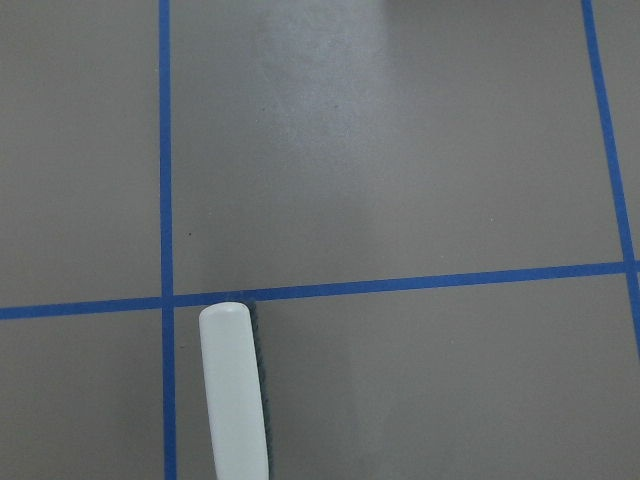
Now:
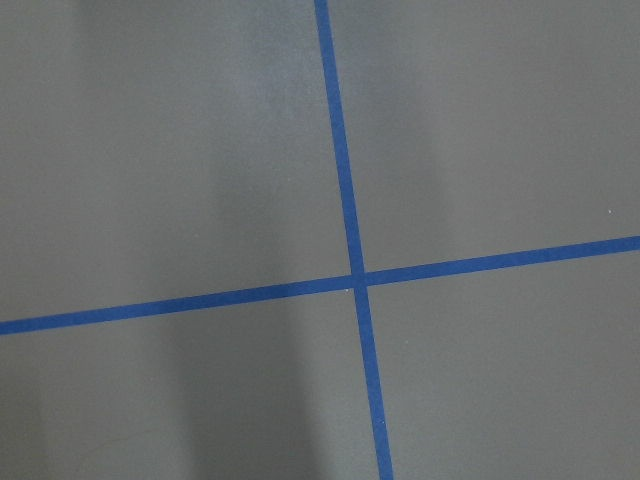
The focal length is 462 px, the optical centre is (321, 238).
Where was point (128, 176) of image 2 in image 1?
[430, 166]
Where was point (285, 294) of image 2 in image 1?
[567, 274]
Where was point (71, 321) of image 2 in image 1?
[378, 287]
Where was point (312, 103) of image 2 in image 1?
[587, 117]
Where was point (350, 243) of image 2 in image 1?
[621, 235]
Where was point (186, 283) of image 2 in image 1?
[481, 260]
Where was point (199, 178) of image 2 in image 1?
[492, 172]
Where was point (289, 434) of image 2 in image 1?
[571, 395]
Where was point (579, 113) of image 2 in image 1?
out of view
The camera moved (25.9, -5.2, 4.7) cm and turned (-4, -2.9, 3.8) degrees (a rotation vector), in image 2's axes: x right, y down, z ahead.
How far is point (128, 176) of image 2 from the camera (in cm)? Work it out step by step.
Match in image 1: (430, 166)
Lens distortion: small
Without the rotation = (430, 166) rotated by (4, 2.9, -3.8) degrees = (450, 123)
Shift in x = 450 - 128 = 322 px
Pixels from centre = 450 - 321 = 129 px
Depth = (focal length * move right - pixels from centre * move ahead) / shift = (462 * 25.9 - 129 * 4.7) / 322 = (11965.8 - 606.3) / 322 = 11359.5 / 322 = 35.3 cm
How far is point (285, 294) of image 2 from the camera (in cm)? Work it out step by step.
Match in image 1: (567, 274)
Lens distortion: small
Without the rotation = (567, 274) rotated by (4, 2.9, -3.8) degrees = (598, 225)
Shift in x = 598 - 285 = 313 px
Pixels from centre = 598 - 321 = 277 px
Depth = (focal length * move right - pixels from centre * move ahead) / shift = (462 * 25.9 - 277 * 4.7) / 313 = (11965.8 - 1301.9) / 313 = 10663.9 / 313 = 34.1 cm
